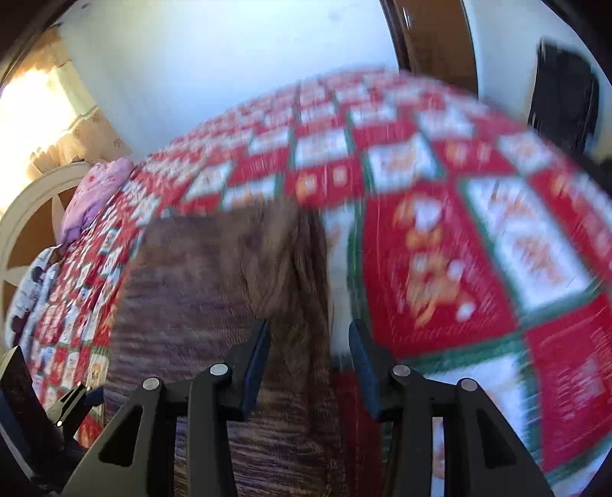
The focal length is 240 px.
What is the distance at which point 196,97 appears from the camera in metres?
1.542

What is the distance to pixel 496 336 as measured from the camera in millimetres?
100

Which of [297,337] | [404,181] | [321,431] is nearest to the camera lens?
[321,431]

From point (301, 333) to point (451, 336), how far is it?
0.089m

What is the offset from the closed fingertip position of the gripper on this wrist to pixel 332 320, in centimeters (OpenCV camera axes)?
(1.5, 0.1, 1.8)

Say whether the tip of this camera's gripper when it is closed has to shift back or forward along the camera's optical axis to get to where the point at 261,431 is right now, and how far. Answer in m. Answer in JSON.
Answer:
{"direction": "back", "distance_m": 0.032}

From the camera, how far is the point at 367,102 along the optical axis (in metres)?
0.370

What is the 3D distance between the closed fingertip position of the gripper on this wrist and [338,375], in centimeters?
3.4

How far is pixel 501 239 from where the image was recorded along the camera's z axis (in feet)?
0.434

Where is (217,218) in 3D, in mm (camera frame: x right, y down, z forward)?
(-82, -40, 199)

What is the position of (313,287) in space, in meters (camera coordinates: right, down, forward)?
(0.004, 0.016, 0.152)

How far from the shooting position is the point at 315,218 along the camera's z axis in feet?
0.651

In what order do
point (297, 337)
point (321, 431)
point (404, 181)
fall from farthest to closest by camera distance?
point (404, 181)
point (297, 337)
point (321, 431)

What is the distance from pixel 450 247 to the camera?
0.482 ft

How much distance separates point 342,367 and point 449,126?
325 millimetres

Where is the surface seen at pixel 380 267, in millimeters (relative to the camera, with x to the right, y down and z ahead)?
(51, 3, 159)

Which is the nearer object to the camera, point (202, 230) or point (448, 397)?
point (448, 397)

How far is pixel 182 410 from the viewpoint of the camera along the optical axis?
0.061 meters

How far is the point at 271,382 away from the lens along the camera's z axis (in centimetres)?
11.4

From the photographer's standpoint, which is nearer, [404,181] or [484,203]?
[484,203]

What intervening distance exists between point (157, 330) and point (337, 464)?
15.4cm

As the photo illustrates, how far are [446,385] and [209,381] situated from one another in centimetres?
8.3

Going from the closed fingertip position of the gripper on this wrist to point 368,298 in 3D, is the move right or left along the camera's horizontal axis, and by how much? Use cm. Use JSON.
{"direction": "right", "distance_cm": 3.8}

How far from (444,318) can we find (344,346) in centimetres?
6.4

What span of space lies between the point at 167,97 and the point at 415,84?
7.203 ft

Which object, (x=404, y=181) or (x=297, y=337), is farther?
(x=404, y=181)

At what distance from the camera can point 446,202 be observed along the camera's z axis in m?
0.172
